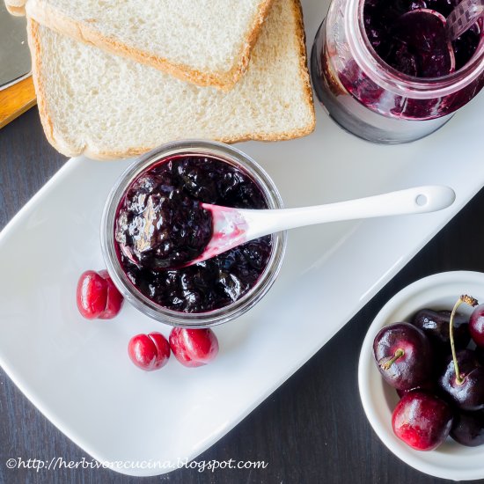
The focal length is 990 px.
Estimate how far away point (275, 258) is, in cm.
39.4
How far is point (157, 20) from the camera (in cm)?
41.2
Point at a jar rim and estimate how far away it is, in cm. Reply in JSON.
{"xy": [121, 275], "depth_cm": 39.0}
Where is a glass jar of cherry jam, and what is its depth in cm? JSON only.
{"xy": [165, 201], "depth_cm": 37.3}
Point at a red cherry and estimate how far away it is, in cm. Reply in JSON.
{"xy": [421, 420], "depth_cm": 40.7}
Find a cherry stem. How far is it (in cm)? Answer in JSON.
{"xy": [451, 331], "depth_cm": 40.4}
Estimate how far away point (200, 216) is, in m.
0.380
